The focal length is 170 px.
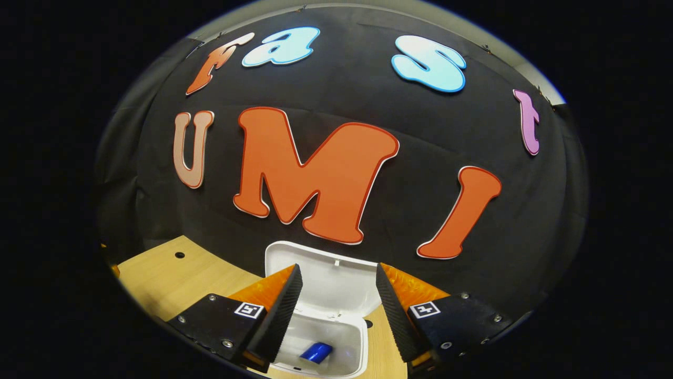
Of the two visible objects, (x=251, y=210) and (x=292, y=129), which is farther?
(x=251, y=210)

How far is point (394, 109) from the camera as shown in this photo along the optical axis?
0.807ft

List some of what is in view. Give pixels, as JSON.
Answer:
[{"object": "raised lid", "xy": [336, 279]}, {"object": "blue pop can", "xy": [316, 351]}]

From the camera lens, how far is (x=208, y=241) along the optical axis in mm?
452

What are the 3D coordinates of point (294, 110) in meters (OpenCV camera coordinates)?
(-0.081, -0.176, 0.271)

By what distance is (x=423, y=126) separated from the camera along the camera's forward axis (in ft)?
0.821

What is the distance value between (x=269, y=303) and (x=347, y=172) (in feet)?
0.809

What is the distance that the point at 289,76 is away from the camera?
242 mm

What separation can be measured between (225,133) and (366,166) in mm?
321

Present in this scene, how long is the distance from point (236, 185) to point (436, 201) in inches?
17.00

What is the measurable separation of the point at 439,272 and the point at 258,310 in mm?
458

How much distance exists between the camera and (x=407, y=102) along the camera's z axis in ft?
0.774

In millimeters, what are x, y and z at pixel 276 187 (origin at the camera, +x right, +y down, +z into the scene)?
(-120, -15, 317)

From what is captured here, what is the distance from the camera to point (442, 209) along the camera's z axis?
29.4 cm

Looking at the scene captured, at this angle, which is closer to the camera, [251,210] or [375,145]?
[375,145]

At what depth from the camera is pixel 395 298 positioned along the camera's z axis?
8.2 centimetres

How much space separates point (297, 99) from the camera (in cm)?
26.2
